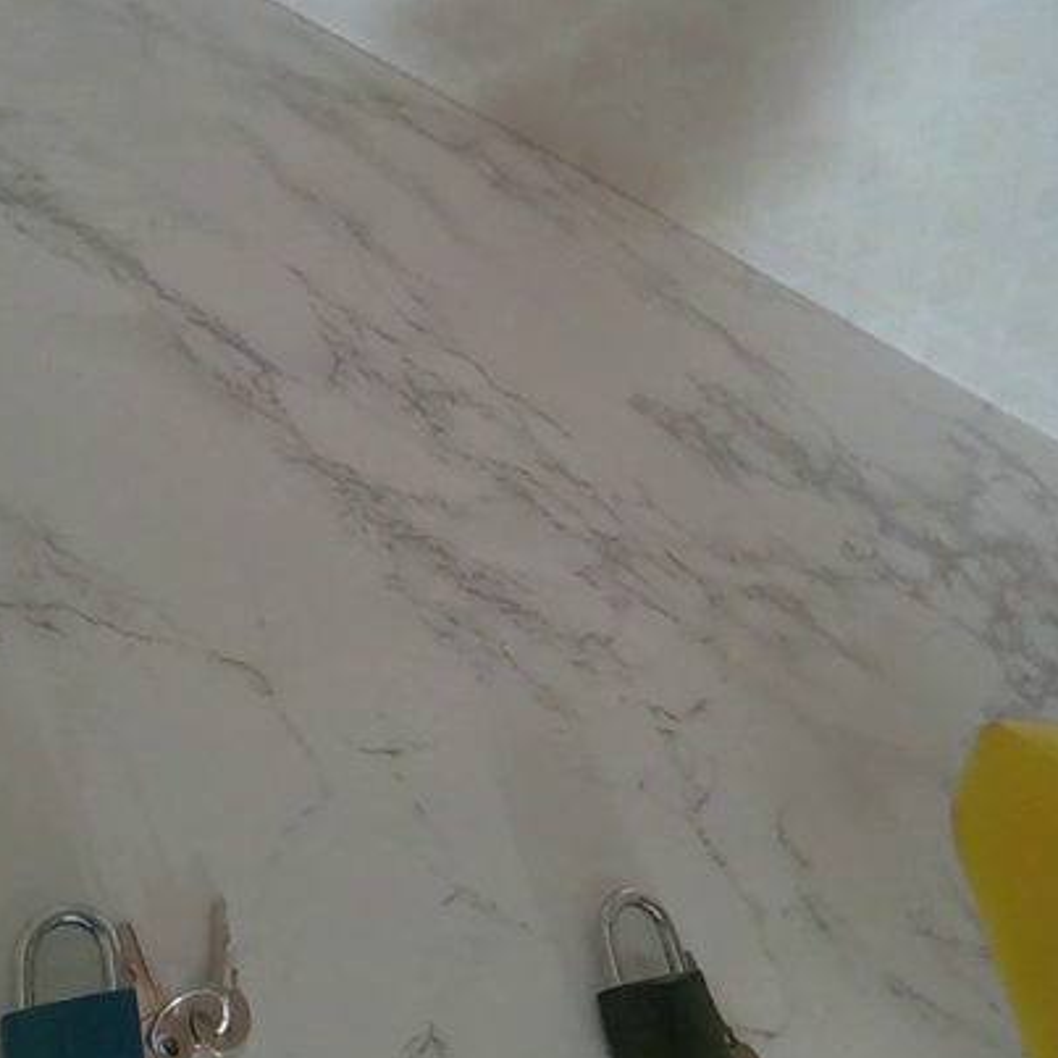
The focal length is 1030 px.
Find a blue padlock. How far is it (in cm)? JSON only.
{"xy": [80, 1040], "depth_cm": 18.7}
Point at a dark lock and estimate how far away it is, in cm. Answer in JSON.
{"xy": [670, 1035], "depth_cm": 24.8}
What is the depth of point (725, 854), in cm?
31.0
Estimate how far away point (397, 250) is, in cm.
41.5
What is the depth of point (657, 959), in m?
0.275
